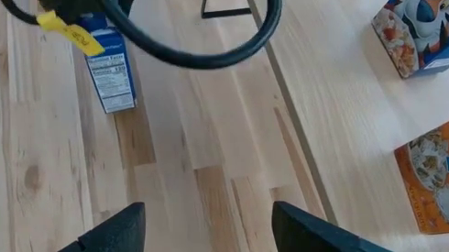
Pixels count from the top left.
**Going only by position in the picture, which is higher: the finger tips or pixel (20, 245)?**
The finger tips

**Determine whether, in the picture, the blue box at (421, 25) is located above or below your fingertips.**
Above

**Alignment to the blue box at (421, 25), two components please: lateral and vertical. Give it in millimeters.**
190 mm right and 77 mm up

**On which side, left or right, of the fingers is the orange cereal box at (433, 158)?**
Right

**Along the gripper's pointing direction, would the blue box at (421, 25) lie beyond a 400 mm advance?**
Nope

